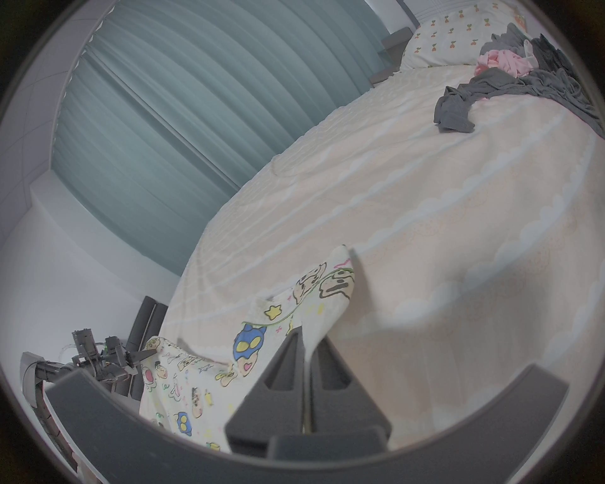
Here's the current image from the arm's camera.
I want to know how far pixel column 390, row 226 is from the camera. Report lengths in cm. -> 15.0 centimeters
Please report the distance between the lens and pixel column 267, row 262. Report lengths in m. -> 0.264 meters
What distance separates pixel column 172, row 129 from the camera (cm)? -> 86.9 centimeters
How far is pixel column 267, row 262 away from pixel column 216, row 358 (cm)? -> 18.0 centimeters
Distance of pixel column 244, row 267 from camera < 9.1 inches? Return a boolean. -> False
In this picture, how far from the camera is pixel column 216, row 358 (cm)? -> 20.6 centimeters
